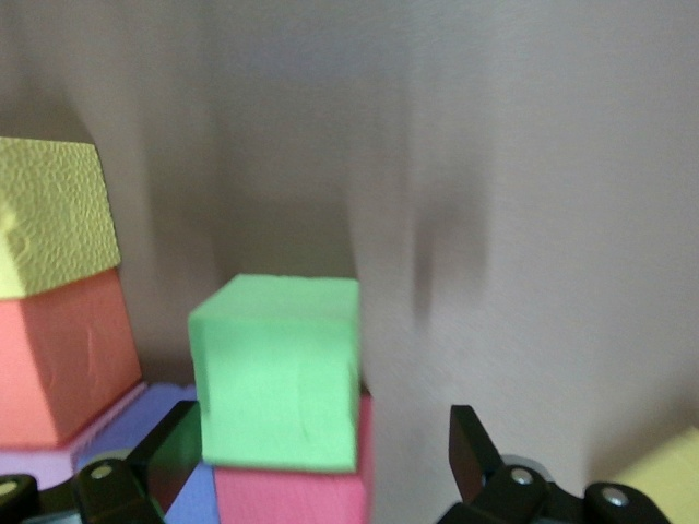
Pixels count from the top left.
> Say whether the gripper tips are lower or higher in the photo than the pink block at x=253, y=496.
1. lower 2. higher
2
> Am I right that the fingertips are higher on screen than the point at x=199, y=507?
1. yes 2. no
1
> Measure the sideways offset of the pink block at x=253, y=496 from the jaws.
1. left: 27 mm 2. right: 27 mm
1
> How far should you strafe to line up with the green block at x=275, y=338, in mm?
Left: 16 mm.
